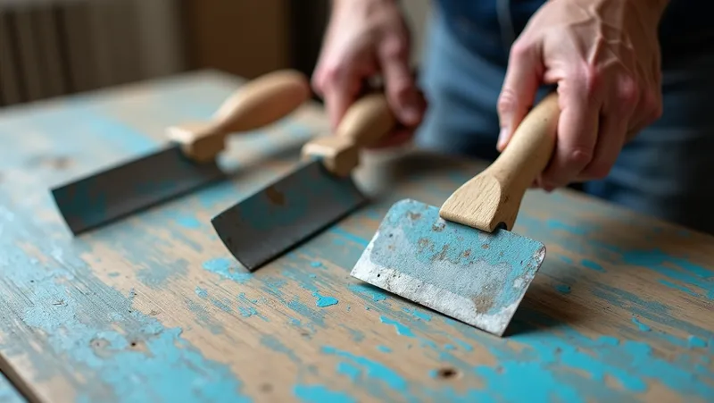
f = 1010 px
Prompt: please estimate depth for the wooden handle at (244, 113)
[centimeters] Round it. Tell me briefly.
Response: It's about 77 centimetres away.

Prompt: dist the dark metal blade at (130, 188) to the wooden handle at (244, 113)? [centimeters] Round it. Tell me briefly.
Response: Roughly 12 centimetres.

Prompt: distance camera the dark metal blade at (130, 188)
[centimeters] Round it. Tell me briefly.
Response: I'd estimate 69 centimetres.

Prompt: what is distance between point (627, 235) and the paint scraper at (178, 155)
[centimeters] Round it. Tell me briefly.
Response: They're about 32 centimetres apart.

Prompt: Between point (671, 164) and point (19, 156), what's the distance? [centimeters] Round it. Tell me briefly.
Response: Looks like 50 centimetres.

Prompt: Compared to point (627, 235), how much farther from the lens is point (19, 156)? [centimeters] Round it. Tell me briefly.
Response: Around 14 centimetres deeper.

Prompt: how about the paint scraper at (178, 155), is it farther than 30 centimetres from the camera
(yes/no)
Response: yes

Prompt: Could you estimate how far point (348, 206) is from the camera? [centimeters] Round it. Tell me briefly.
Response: 69 centimetres, roughly.

